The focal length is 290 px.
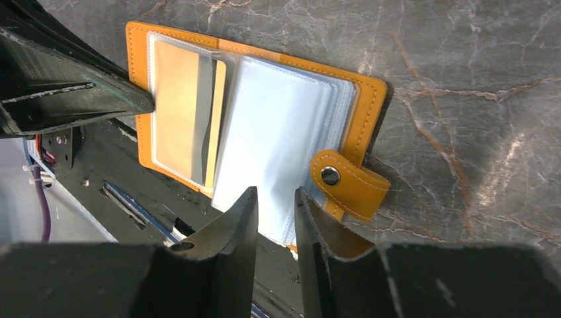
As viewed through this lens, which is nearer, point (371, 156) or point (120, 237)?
point (371, 156)

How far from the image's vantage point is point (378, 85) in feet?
0.417

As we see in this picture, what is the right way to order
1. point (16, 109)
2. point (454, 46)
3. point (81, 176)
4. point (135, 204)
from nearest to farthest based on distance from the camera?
point (454, 46), point (16, 109), point (135, 204), point (81, 176)

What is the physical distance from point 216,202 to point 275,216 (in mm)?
45

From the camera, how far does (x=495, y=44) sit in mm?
106

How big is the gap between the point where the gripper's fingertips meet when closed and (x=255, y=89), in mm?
56

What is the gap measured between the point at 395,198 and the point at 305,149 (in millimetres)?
49

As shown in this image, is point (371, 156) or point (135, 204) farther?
point (135, 204)

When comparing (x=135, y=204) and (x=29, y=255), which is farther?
(x=135, y=204)

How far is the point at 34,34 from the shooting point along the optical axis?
0.512ft

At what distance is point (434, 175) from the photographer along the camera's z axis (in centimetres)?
12.5

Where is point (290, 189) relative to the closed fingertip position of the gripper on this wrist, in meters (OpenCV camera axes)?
(0.008, 0.000, 0.007)

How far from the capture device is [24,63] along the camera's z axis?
0.164 meters

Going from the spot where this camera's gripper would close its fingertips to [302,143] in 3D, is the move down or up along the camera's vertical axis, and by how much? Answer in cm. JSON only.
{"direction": "up", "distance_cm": 2.5}

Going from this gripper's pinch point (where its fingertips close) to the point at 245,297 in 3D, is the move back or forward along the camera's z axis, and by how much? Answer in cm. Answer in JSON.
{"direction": "back", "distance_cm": 6.2}

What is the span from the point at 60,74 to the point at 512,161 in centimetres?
23.5

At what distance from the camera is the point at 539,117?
103 millimetres

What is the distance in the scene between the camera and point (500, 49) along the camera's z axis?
10.6cm

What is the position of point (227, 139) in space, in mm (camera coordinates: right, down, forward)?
(-31, -12, 172)

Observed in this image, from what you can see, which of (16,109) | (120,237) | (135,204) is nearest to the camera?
(16,109)

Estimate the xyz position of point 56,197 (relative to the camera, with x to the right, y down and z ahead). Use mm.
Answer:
(-282, 47, 359)

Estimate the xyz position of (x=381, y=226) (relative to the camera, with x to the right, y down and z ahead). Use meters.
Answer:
(0.051, 0.033, 0.142)

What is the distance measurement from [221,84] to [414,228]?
125 mm

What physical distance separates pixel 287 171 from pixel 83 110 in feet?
0.468

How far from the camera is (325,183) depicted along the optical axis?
0.438 feet

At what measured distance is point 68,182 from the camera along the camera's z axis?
327 mm

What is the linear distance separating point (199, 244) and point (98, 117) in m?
0.157
